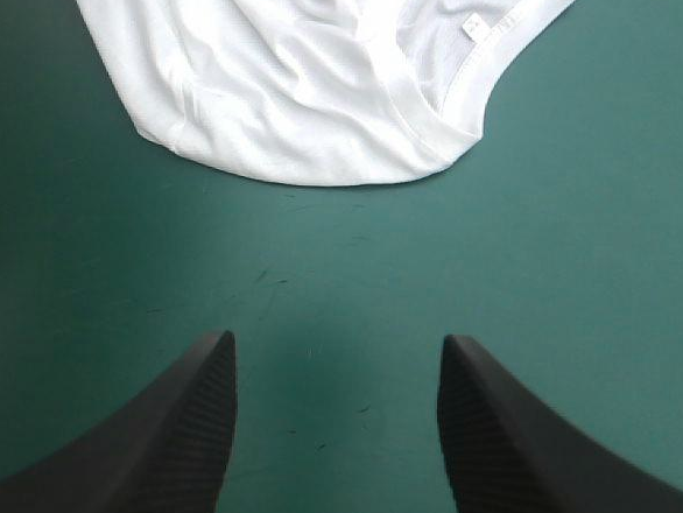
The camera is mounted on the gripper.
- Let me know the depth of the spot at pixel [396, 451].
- I'd say 0.36 m.
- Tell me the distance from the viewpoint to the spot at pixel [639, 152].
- Somewhere near 0.39 m.
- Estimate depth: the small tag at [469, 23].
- 0.39 m.
